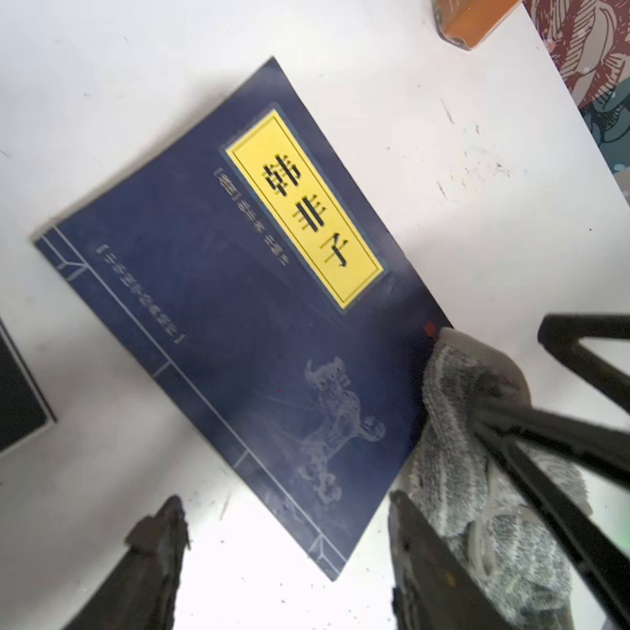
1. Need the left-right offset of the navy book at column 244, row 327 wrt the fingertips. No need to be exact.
0.02 metres left
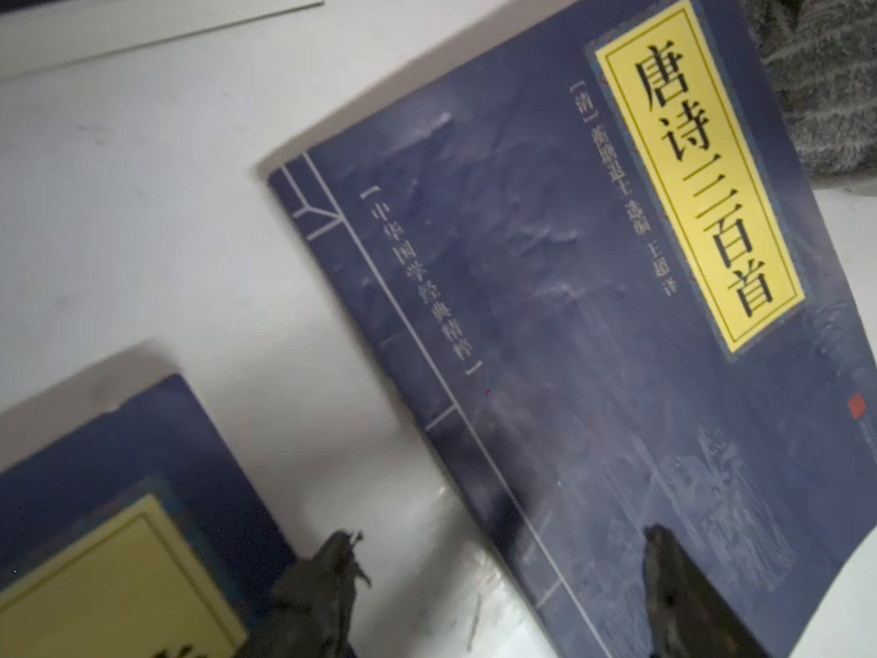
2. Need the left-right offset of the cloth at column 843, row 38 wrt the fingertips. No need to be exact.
0.12 metres right
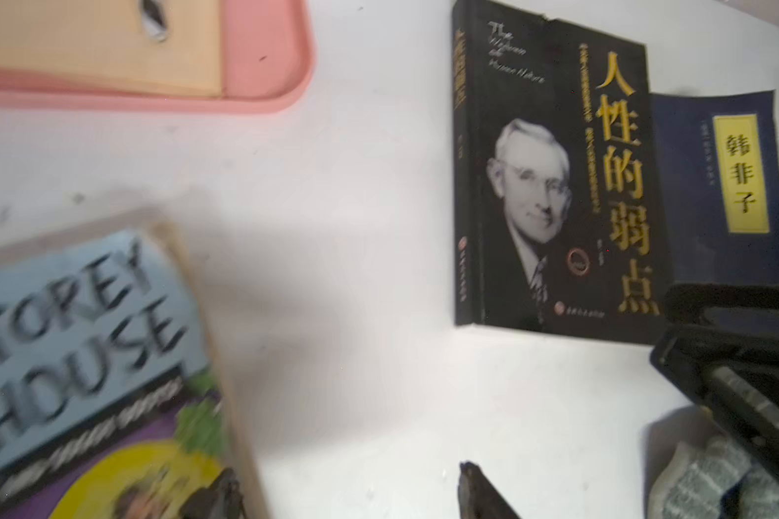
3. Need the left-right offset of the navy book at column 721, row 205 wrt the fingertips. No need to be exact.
0.30 metres right
